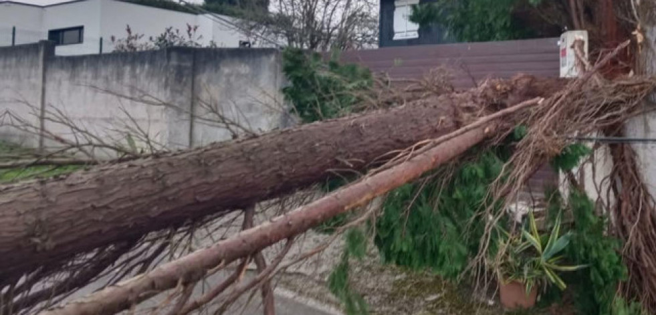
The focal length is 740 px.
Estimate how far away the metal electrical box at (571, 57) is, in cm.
568.8
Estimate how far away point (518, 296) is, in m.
5.400
